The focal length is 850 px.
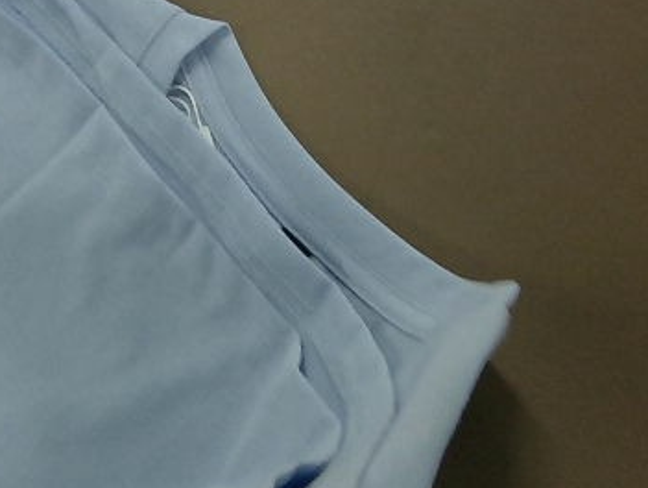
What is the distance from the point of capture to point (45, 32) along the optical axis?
1.125 feet

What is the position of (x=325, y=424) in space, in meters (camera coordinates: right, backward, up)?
(0.000, -0.306, -0.063)

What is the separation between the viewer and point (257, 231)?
0.32 meters

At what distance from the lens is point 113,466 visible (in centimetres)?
31.5

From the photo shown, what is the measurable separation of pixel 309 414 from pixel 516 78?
0.14 metres

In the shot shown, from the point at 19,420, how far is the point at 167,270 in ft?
0.27

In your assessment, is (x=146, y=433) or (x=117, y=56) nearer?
(x=146, y=433)

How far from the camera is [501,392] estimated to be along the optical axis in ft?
0.99

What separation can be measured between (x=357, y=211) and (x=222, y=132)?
6.0cm

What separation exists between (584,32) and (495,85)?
0.04 metres

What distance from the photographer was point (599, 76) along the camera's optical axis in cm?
31.4

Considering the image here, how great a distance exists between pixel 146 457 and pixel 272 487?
0.05 meters

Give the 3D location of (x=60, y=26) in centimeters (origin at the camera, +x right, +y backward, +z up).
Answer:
(-10.9, -34.2, 9.0)

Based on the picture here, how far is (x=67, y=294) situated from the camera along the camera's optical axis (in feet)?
1.07

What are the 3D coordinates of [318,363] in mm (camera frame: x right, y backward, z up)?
(-2, -308, -42)

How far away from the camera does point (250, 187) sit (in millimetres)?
320

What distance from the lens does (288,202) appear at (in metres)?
0.32

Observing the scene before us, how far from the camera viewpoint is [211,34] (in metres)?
0.34

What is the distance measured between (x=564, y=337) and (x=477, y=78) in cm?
9.8
